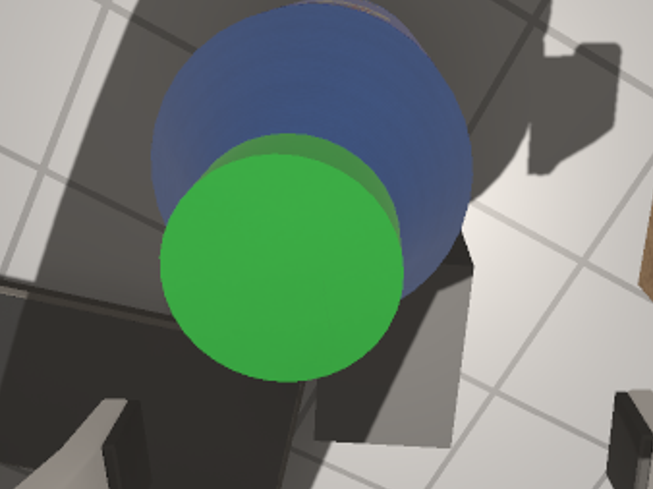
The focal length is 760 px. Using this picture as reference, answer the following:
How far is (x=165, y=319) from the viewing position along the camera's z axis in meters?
0.275

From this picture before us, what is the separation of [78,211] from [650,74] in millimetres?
197

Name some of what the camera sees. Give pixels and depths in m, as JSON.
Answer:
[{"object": "bottle", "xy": [306, 207], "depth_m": 0.092}, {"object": "block", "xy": [406, 368], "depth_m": 0.236}, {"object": "phone", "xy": [53, 370], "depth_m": 0.281}]

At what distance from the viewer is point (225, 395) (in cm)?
28.1

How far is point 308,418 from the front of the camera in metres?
0.292

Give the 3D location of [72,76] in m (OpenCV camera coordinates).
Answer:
(-0.081, -0.053, 0.256)

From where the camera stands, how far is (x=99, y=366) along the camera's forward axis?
0.918ft

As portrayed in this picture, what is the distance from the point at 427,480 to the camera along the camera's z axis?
0.977ft

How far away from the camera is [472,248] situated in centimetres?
26.6

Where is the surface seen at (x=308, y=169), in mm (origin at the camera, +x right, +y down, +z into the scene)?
(-2, -9, 90)

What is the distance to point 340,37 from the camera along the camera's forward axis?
0.417 ft

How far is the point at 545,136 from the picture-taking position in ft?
0.827
